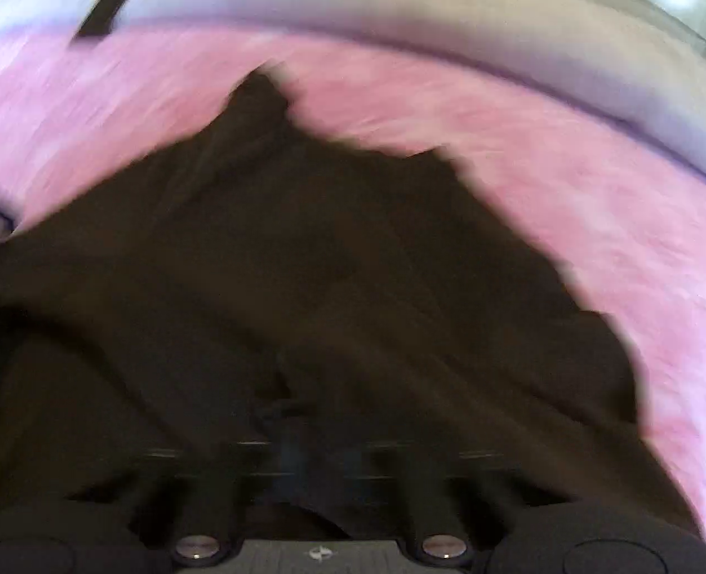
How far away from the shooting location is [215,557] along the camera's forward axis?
0.051 m

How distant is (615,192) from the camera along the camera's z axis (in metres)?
0.381

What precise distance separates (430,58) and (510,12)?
5.52 inches

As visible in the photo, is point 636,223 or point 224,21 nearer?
point 636,223

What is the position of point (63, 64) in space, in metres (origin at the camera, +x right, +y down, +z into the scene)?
(-0.395, -0.334, 0.423)

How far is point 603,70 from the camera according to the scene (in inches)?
17.68

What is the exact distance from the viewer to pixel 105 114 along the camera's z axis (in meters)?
0.332

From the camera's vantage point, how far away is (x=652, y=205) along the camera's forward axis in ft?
1.283

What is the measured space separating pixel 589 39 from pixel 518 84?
0.143 metres

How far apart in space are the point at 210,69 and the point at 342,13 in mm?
219

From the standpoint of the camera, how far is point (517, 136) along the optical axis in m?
0.403

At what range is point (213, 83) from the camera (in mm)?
382

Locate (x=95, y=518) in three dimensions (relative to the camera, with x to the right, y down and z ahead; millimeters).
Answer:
(-43, 38, 52)

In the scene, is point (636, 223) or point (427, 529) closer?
point (427, 529)

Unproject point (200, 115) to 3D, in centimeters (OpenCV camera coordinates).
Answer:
(-13.1, -15.6, 33.2)

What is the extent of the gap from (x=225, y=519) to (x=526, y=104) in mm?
559

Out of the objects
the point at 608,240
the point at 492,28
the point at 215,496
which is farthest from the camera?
the point at 492,28

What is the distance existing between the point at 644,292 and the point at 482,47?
383mm

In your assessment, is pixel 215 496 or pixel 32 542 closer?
pixel 32 542

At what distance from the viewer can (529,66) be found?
18.81 inches

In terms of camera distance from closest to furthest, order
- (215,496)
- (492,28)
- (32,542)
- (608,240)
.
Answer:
(32,542)
(215,496)
(608,240)
(492,28)

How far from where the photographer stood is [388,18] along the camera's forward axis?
48.6cm

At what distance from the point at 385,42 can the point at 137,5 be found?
0.416m
